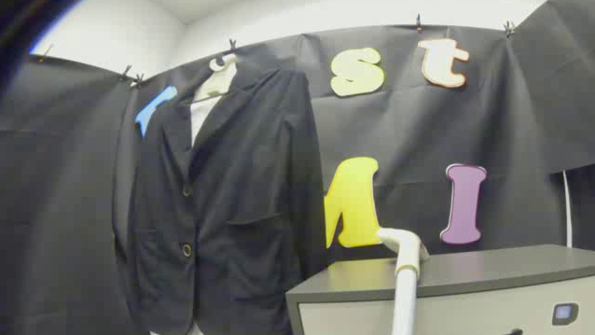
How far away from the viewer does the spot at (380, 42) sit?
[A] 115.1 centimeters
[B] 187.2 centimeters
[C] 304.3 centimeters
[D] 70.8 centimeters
A
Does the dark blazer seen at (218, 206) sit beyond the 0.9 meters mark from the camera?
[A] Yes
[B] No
B
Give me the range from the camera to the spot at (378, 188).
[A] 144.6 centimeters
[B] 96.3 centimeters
B
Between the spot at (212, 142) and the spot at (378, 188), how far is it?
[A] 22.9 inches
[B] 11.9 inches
A
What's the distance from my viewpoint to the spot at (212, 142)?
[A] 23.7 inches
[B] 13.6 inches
A
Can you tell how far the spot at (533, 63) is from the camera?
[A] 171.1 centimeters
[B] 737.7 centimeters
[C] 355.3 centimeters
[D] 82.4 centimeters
D
